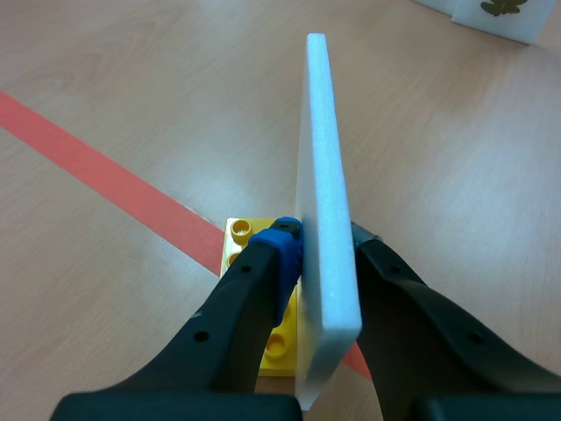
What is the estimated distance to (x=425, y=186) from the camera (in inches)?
7.13

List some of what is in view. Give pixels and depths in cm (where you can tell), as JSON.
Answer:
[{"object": "card", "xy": [325, 202], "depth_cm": 7.8}, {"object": "yellow brick", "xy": [244, 235]}]

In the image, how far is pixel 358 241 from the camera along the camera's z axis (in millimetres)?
101

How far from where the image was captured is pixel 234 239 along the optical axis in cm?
15.7

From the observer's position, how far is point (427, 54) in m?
0.238

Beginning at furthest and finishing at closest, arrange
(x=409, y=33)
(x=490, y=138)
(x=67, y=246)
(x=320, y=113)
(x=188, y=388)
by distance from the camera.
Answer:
(x=409, y=33)
(x=490, y=138)
(x=67, y=246)
(x=320, y=113)
(x=188, y=388)

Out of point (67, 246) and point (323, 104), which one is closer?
point (323, 104)

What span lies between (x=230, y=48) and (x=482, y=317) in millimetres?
224

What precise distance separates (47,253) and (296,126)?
0.145 m

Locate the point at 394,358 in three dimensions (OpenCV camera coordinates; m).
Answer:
(0.027, 0.034, 0.083)

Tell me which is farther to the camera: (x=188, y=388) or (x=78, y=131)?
(x=78, y=131)

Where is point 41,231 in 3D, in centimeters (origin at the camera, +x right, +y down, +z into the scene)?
(-11.9, 0.7, 16.9)

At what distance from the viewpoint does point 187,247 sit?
164 mm

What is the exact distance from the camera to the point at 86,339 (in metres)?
0.143

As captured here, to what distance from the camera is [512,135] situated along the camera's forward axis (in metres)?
0.200

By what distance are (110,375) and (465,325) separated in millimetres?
132

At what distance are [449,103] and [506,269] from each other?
111 mm

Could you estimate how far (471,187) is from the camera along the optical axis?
18.1 cm
